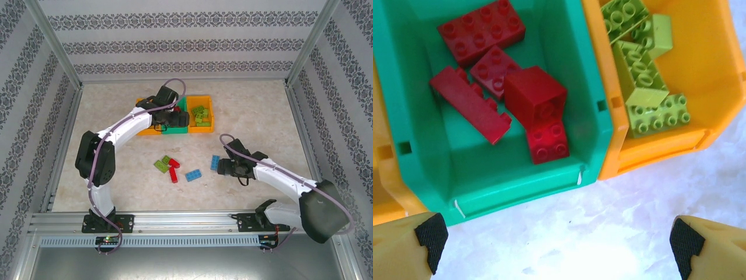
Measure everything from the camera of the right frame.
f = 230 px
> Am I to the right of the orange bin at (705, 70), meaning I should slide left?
No
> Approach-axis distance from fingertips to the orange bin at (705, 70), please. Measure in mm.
Close to 136 mm.
